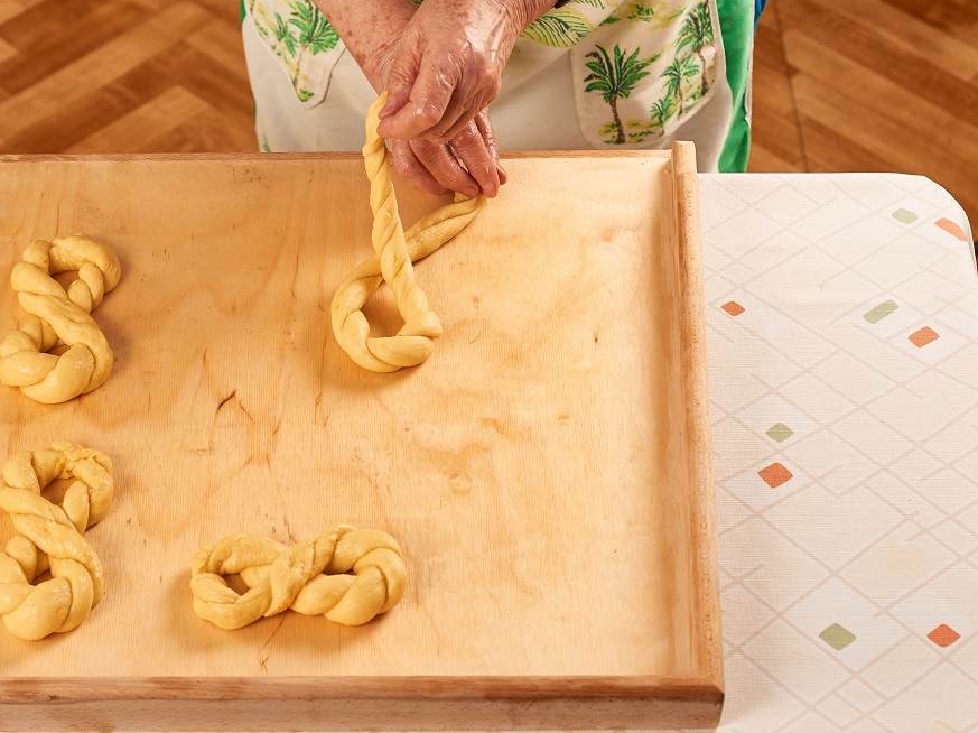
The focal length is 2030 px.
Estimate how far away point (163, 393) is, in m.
1.243
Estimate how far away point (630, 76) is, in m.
1.411
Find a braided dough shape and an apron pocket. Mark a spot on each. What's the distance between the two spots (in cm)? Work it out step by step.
Braided dough shape: pixel (394, 267), depth ≈ 127.3 cm
Apron pocket: pixel (650, 62), depth ≈ 141.3 cm
Difference across the image ≈ 23.0 cm
Depth difference = 141.3 - 127.3 = 14.0 cm
Total distance = sqrt(difference across the image^2 + depth difference^2) = sqrt(23.0^2 + 14.0^2) = 26.9 cm
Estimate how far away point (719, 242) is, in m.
1.343
